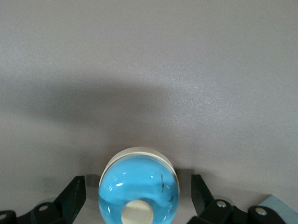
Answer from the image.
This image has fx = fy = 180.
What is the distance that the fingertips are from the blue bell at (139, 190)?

The gap from the gripper tips to the blue bell at (139, 190) is around 4.6 cm.

